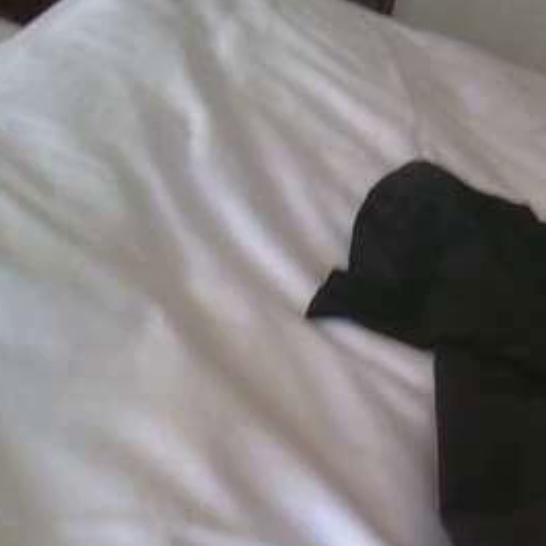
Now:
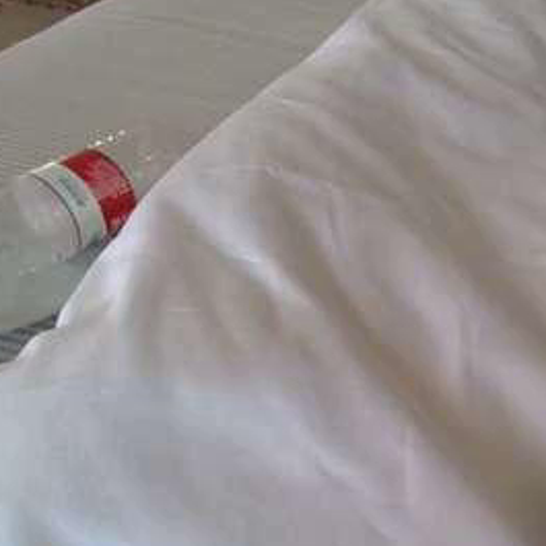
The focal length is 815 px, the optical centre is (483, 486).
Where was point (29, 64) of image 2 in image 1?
out of view
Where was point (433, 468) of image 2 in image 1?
out of view
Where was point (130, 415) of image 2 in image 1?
out of view
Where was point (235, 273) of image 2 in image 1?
out of view
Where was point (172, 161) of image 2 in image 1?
out of view
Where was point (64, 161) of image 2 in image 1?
out of view
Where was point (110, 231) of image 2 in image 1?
out of view
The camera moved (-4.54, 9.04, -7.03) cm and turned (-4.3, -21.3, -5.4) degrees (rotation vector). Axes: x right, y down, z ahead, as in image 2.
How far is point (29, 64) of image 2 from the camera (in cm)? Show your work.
In image 1: out of view, so can't triangulate
Estimated depth ≈ 87.9 cm
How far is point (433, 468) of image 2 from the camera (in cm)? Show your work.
In image 1: out of view, so can't triangulate
Estimated depth ≈ 26.3 cm
